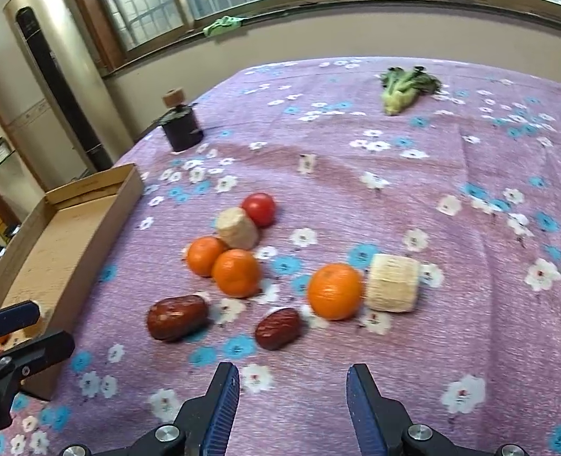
[request] Please tell me the depth of pixel (459, 114) as seen from the camera.
[a] 0.36 m [b] 0.78 m
[reply] a
[request] Estimate the camera's range to pixel (94, 238).
[a] 0.30 m [b] 0.47 m
[reply] a
[request] Pixel (387, 391) — depth?
[a] 0.15 m [b] 0.11 m
[reply] a
[request] Which has more distance from the camera: pixel (547, 138) or pixel (275, 416)?
[a] pixel (547, 138) [b] pixel (275, 416)
[reply] a
[request] Distance of pixel (87, 260) from the lens?
[a] 0.16 m [b] 0.29 m
[reply] b
[request] So how far away from us is pixel (71, 121) in this picture?
[a] 1.61 m [b] 2.28 m
[reply] a
